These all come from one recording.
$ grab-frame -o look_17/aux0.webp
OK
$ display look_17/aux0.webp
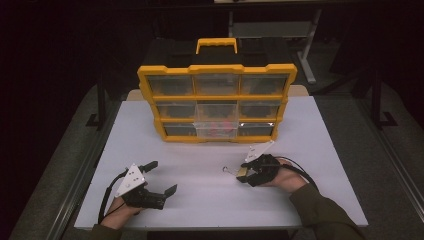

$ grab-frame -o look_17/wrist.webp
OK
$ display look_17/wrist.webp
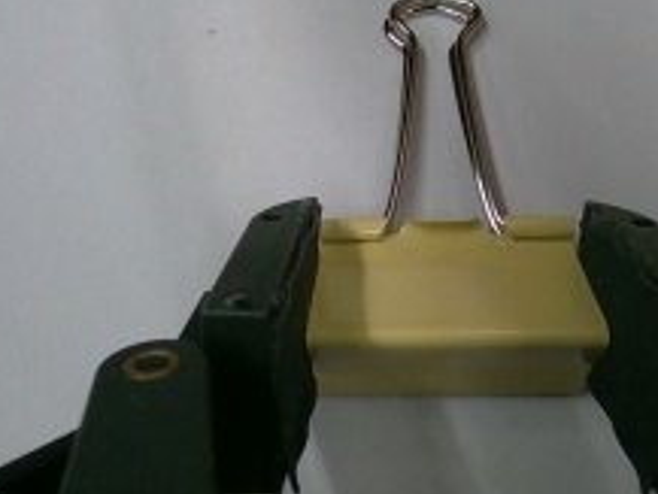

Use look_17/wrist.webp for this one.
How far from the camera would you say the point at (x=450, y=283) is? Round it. Roughly 8 centimeters.
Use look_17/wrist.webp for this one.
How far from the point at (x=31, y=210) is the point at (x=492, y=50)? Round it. Around 9 centimeters.
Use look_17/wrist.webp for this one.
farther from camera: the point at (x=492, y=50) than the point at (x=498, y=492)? Yes
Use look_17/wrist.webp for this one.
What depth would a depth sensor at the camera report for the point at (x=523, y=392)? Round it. That's 10 centimeters.
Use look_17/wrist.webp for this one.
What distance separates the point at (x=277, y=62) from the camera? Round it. Around 13 centimeters.
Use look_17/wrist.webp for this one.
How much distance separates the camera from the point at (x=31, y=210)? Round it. It's roughly 12 centimeters from the lens.
